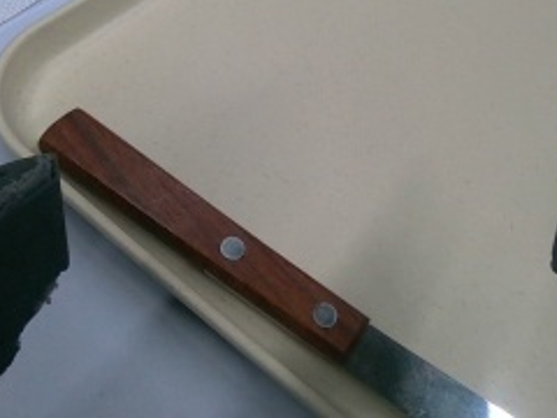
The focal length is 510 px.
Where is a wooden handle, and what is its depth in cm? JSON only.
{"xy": [119, 175], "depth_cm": 13.4}
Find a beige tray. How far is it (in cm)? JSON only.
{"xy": [437, 24], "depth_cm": 20.3}
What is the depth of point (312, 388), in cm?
11.1
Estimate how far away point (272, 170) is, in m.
0.15
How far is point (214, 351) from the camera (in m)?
0.12
